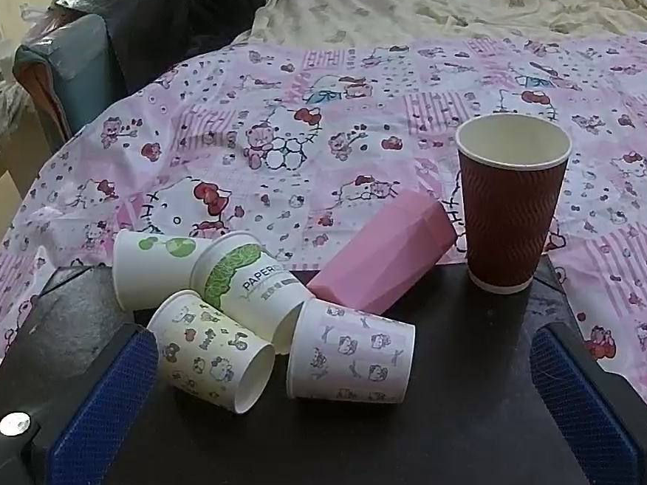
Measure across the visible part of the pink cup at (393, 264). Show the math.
Physical span: about 6.0 cm
Opposite edges: (359, 230), (414, 285)
Span in the image = sqrt((414 - 359)^2 + (285 - 230)^2) = 78 px
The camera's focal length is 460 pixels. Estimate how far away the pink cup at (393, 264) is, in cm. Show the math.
Distance = focal length * physical span / span in the image = 460 * 6.0 / 78 = 35.4 cm
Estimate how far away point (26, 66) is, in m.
0.51
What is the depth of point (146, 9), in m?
0.80
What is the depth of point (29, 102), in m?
0.74
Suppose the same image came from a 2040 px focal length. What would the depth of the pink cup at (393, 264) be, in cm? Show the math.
Distance = focal length * physical span / span in the image = 2040 * 6.0 / 78 = 156.9 cm
